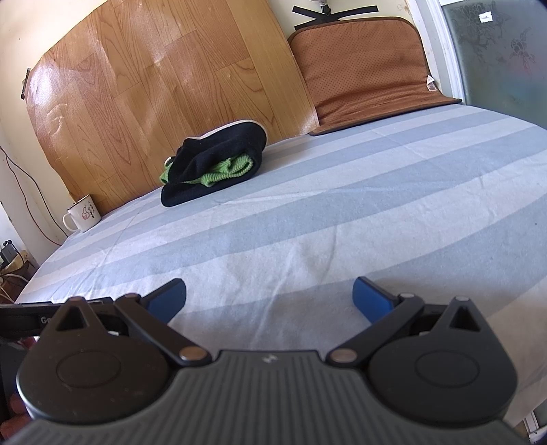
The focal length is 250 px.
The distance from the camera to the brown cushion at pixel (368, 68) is 460 mm.
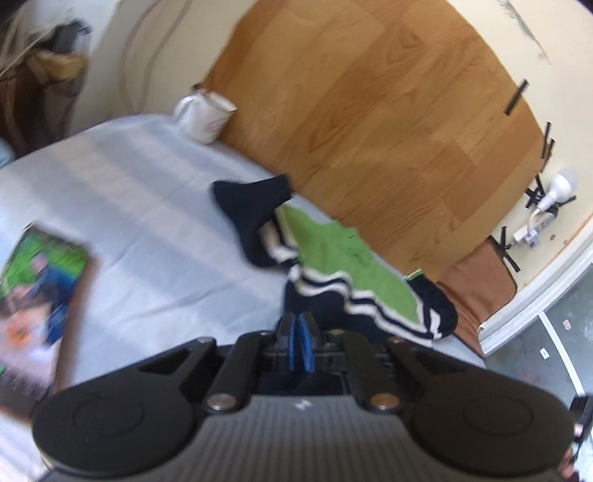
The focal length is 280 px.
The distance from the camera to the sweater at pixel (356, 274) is 475 mm.
